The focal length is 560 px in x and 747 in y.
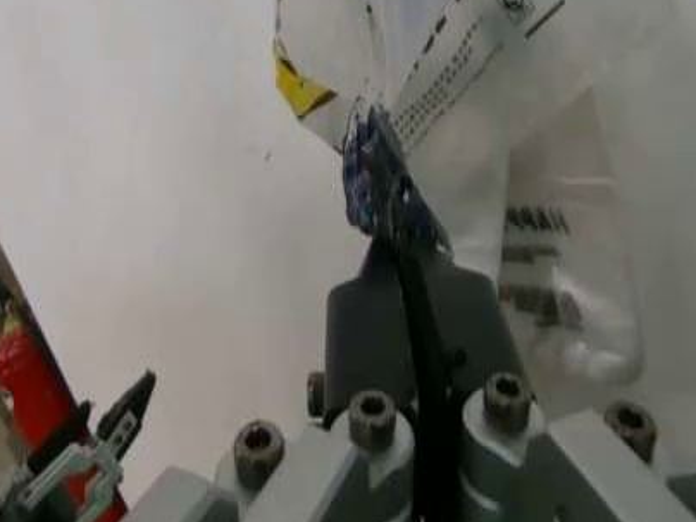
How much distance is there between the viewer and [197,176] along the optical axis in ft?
2.23

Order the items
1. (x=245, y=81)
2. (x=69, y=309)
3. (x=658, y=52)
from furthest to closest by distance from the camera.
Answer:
(x=69, y=309) → (x=245, y=81) → (x=658, y=52)

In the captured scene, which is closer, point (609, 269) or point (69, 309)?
point (609, 269)

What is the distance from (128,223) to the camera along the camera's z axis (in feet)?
2.48

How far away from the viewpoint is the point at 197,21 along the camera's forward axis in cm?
61.2

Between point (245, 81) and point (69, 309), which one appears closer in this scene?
point (245, 81)

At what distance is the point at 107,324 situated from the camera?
844 mm

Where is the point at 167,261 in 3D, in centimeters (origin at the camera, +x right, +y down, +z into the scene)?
(-24.2, 0.0, 74.5)

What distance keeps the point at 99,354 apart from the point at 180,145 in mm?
349

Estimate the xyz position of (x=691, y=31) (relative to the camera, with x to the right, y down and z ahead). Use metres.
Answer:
(0.262, -0.131, 0.427)

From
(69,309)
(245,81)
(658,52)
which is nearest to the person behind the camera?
(658,52)

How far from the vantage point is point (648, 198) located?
0.47 m

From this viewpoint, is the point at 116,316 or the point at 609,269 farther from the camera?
the point at 116,316

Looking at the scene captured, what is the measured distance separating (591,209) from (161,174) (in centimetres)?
50.1

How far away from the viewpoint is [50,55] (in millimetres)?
717

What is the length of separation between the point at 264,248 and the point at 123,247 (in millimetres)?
239

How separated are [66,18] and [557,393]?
0.66 m

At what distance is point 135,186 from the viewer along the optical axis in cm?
72.9

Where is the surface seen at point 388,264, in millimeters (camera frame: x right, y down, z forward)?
(9, 1, 127)

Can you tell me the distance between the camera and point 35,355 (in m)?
0.94

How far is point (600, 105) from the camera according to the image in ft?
1.53

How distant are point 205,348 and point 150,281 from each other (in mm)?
105

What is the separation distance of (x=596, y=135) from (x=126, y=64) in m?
0.53
